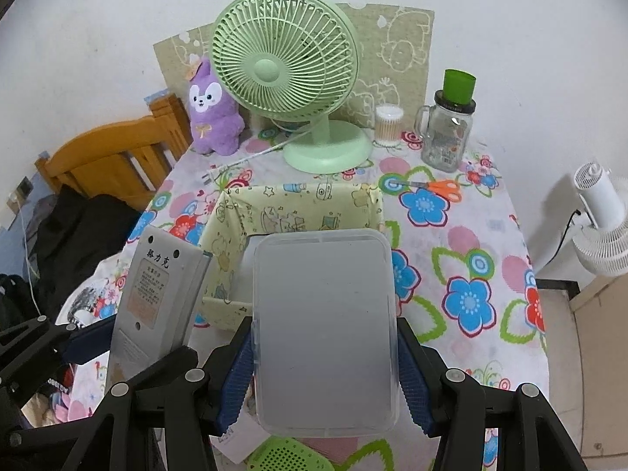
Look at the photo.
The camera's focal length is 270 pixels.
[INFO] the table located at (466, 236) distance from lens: 36.4 centimeters.
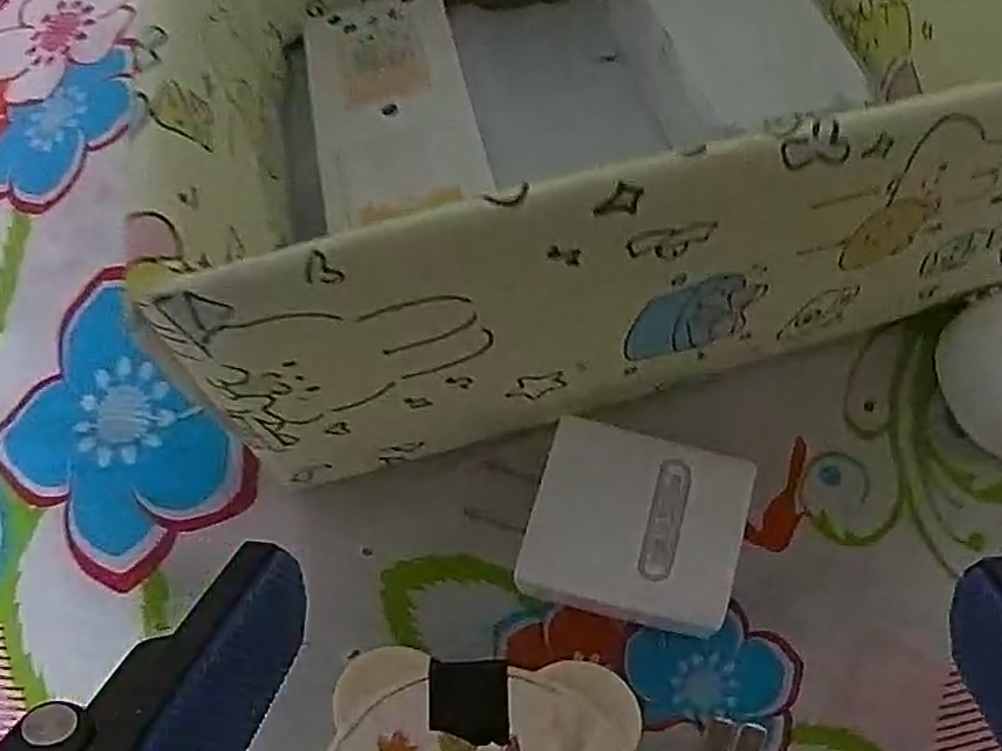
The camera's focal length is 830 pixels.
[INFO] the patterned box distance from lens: 13.0 centimeters.
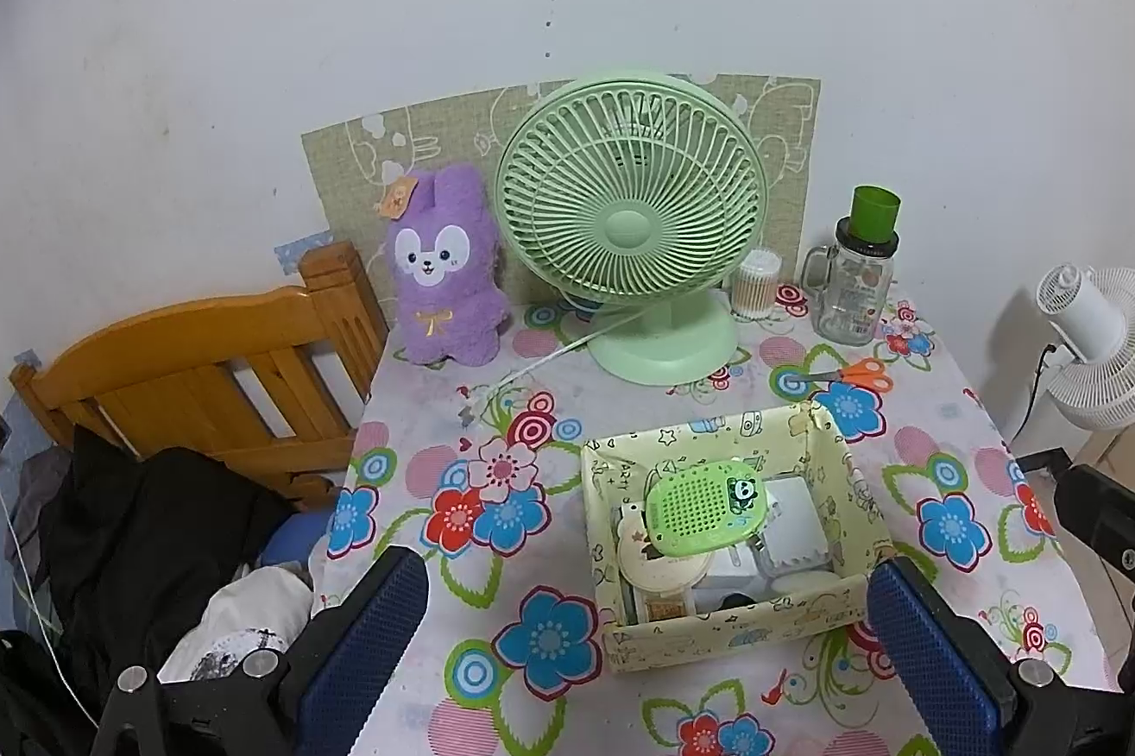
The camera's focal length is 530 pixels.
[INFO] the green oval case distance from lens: 38.5 centimeters.
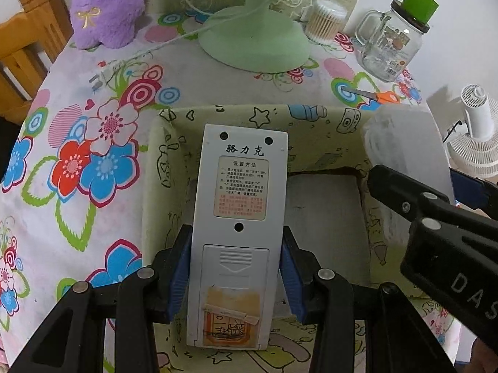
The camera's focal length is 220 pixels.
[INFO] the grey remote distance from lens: 10.3 centimeters.
